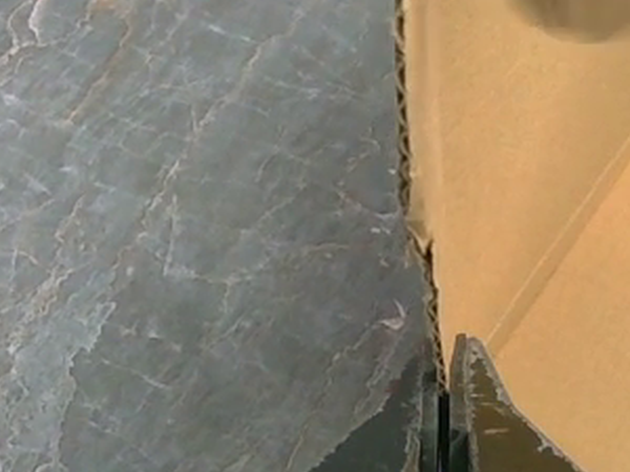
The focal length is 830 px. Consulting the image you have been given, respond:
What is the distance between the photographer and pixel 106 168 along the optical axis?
1.143ft

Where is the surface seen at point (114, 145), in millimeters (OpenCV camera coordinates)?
(-80, -37, 354)

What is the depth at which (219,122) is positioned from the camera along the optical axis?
36.5 cm

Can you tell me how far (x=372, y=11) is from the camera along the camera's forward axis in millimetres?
408

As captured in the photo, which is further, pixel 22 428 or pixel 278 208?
pixel 278 208

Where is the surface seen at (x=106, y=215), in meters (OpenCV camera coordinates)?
(-0.079, -0.008, 0.338)

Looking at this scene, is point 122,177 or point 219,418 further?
point 122,177

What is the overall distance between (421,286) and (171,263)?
0.098 meters

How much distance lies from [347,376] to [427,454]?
0.717 ft

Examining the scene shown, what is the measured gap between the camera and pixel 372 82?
15.15 inches

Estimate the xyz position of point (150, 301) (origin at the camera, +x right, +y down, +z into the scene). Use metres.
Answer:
(-0.060, 0.024, 0.320)

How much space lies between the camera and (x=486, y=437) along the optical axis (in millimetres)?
97

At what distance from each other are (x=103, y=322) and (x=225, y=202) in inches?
2.65

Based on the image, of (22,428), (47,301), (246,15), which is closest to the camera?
(22,428)

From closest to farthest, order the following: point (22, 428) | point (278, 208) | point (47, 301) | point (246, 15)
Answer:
point (22, 428)
point (47, 301)
point (278, 208)
point (246, 15)

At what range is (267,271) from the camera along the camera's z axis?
0.330 meters

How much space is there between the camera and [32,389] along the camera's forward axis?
0.301 metres

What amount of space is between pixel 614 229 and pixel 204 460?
0.650 ft

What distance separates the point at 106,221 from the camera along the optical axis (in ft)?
1.104

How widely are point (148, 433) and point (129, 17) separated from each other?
19.3cm

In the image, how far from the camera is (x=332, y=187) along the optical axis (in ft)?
1.158

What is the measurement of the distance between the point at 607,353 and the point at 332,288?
4.53 inches
